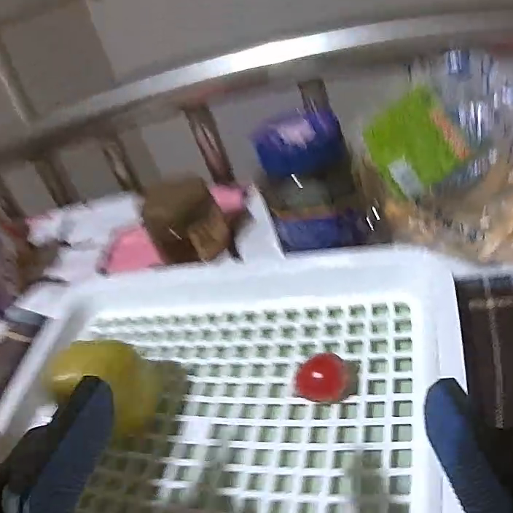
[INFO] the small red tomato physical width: 1.2 inches
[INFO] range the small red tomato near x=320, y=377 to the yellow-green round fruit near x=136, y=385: 4.3 inches
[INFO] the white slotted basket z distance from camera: 10.1 inches
